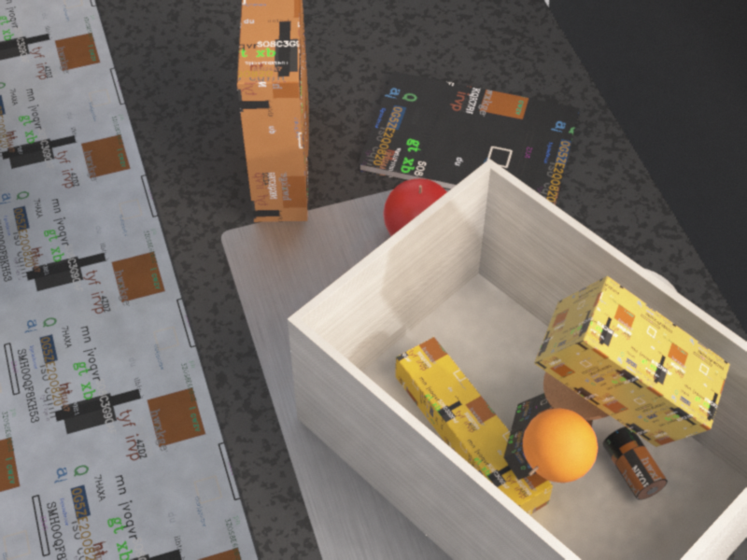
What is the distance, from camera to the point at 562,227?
3.765ft

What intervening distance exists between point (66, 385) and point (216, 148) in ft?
3.433

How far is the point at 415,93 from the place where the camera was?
1.455 m

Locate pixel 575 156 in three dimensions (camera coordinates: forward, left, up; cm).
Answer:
(141.4, -22.9, 14.0)

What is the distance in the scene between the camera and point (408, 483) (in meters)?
1.096

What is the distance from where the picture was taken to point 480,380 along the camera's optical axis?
123.4 centimetres

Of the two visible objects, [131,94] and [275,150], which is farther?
[131,94]

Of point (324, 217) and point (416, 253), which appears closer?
point (416, 253)

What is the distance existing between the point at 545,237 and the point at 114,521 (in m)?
1.248

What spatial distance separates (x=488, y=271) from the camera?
129.3 cm

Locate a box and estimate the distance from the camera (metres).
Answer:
(274,107), 1.214 metres

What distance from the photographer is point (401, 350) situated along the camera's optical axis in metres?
1.255

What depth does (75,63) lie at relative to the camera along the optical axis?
2.831 metres

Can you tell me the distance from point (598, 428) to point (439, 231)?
0.245 m

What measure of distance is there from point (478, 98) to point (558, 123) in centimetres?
9.8

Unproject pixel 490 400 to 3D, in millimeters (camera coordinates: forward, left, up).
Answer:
(1220, -114, -118)

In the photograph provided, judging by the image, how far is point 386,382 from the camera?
1.233 meters
